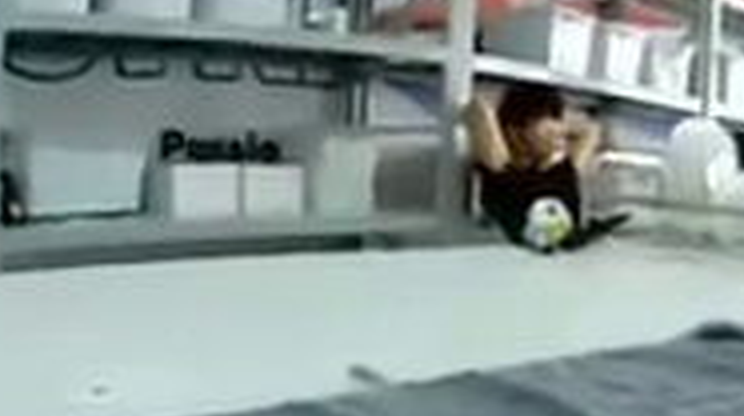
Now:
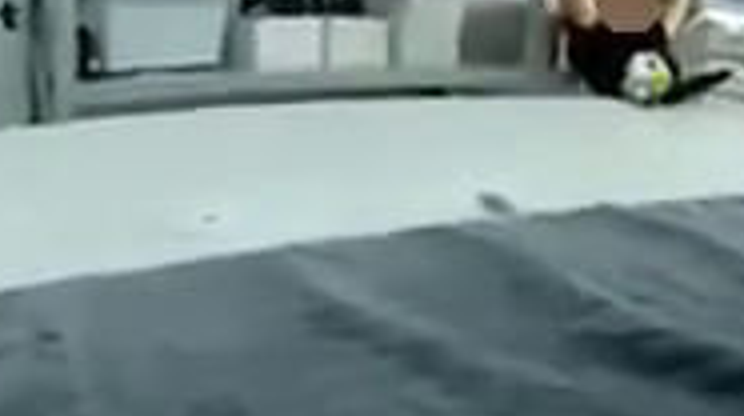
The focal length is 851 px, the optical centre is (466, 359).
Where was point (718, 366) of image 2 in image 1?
out of view
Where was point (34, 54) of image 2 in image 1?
out of view
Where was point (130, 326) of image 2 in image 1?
out of view
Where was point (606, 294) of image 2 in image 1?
out of view
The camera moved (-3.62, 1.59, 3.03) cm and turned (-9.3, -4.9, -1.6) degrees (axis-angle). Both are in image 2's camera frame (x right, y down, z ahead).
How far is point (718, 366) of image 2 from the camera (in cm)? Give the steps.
In image 1: out of view, so can't triangulate
Depth ~ 30.1 cm
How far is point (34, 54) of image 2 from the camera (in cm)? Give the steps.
In image 1: out of view, so can't triangulate
Depth ~ 224.1 cm
